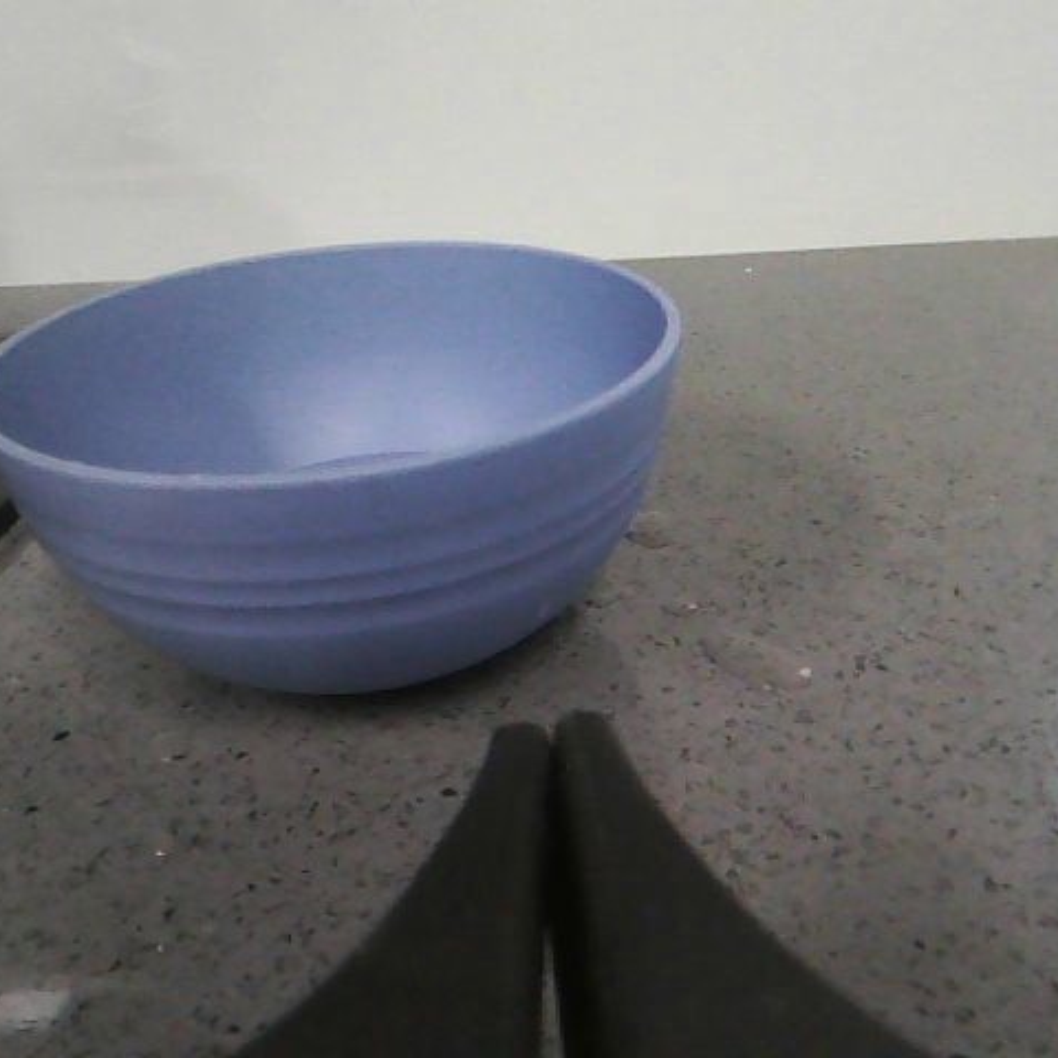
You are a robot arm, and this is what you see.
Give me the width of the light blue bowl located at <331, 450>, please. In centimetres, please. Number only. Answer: 12
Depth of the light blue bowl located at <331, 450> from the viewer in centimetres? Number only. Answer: 31
